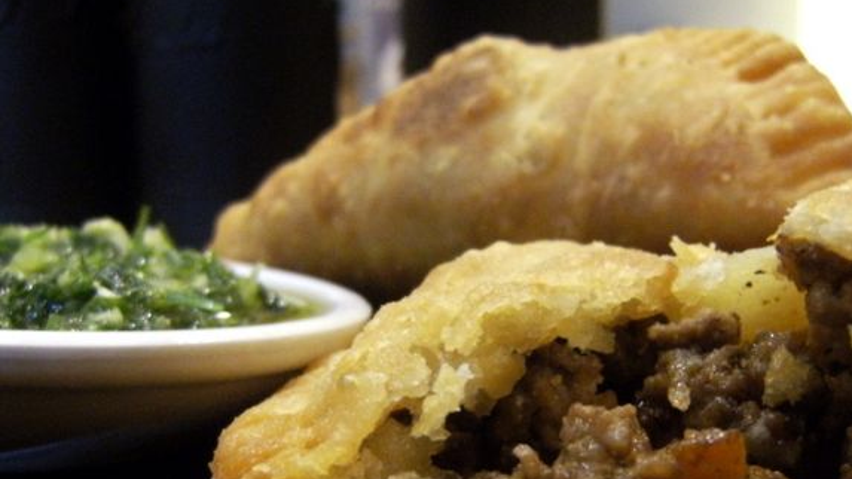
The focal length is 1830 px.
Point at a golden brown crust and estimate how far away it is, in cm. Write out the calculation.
Pixel: (556, 155)
Edges: (217, 222), (846, 110)
Size in pixels = √((846 − 217)² + (222 − 110)²) = 639 px
Actual size ≈ 13.0 cm
Depth = focal length × actual size ÷ size in pixels = 1830 × 13.0 ÷ 639 = 37.2 cm
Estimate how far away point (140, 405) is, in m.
0.308
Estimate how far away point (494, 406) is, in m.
0.267
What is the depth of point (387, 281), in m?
0.419
